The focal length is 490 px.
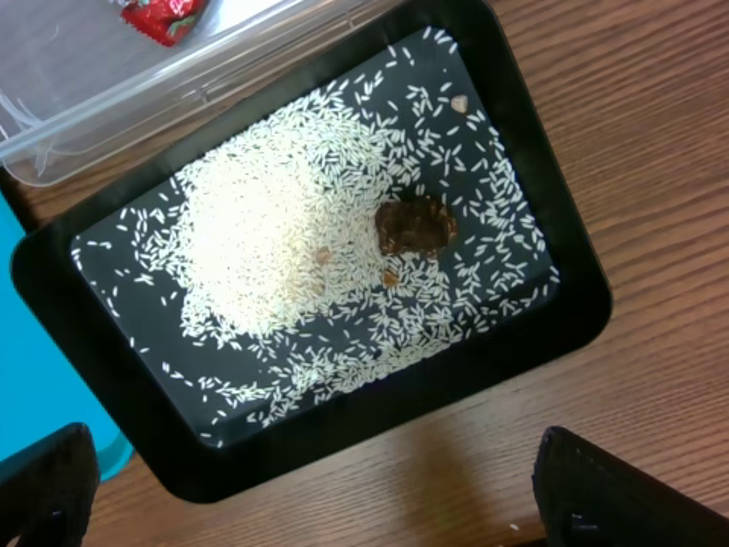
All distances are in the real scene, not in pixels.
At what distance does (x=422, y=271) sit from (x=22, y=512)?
0.781 ft

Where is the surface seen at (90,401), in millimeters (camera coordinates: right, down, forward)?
(-182, 85, 308)

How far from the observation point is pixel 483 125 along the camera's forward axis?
0.264 m

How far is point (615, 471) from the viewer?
3.05 inches

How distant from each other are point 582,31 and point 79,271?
1.001 feet

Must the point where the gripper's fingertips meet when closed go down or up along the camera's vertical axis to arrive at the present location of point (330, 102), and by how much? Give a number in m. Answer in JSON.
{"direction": "up", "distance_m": 0.124}

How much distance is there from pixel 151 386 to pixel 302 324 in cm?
10.7

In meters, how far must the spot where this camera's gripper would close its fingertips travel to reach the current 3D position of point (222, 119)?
0.191

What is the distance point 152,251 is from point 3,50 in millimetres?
132

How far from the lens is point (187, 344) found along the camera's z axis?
0.298 metres

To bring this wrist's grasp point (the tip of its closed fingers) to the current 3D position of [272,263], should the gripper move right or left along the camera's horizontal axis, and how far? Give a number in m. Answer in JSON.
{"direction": "left", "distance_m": 0.044}

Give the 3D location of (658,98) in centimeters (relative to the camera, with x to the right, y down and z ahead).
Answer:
(14.9, -9.0, 26.6)

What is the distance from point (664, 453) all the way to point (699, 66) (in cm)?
23.0

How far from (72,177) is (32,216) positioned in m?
0.037

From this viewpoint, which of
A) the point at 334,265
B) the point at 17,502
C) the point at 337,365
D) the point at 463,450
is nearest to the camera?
the point at 17,502

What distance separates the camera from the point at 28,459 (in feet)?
0.231

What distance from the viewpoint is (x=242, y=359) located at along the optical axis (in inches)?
11.87

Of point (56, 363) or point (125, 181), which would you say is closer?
point (125, 181)

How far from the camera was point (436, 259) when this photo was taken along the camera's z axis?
0.285m

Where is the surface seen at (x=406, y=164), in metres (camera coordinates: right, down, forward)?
(0.022, -0.058, 0.268)

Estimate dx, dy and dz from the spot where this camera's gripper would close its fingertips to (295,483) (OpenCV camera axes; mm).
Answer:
(-37, 109, 238)

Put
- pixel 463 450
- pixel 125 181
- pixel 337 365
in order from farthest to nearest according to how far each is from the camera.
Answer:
pixel 463 450 → pixel 337 365 → pixel 125 181

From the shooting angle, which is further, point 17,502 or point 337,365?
point 337,365

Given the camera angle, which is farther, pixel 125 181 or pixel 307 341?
pixel 307 341

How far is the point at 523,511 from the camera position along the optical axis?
1.125ft

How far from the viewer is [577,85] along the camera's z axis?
10.35 inches

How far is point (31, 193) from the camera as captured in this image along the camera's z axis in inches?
10.52
